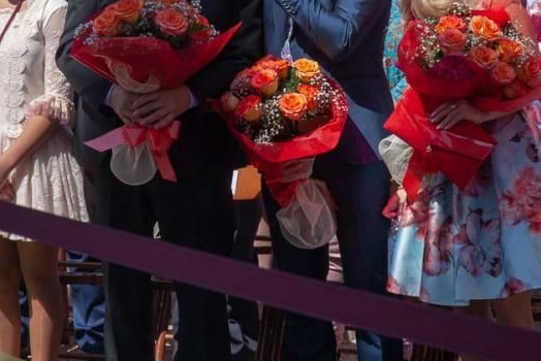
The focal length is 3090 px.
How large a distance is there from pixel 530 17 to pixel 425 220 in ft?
4.64

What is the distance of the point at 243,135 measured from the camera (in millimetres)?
10987

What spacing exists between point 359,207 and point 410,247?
34.3 inches

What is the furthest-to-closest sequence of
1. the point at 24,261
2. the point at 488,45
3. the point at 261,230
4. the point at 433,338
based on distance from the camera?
the point at 261,230, the point at 24,261, the point at 488,45, the point at 433,338

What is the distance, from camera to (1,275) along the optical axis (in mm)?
12509

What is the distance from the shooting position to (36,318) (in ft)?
41.2

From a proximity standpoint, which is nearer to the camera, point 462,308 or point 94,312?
point 462,308

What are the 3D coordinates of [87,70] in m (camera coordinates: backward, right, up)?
(-11.31, -0.67, 0.40)

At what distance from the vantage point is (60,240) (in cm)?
784

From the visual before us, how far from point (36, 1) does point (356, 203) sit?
168 centimetres

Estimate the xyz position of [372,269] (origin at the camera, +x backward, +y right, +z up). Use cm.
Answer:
(-1179, 39, -34)

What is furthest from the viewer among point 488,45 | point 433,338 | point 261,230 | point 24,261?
point 261,230

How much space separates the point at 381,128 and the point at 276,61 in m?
0.80

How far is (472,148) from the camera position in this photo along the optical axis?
34.6ft

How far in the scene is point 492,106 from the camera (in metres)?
10.5

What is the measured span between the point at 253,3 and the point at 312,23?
1.19 ft

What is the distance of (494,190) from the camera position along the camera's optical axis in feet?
35.3

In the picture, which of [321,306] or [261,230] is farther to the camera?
[261,230]

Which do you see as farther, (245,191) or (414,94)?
(245,191)

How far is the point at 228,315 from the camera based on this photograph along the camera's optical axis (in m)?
13.6

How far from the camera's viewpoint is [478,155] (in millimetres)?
10536

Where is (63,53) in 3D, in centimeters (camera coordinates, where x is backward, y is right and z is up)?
(-1158, -78, 48)

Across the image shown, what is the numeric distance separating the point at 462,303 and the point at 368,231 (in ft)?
3.70
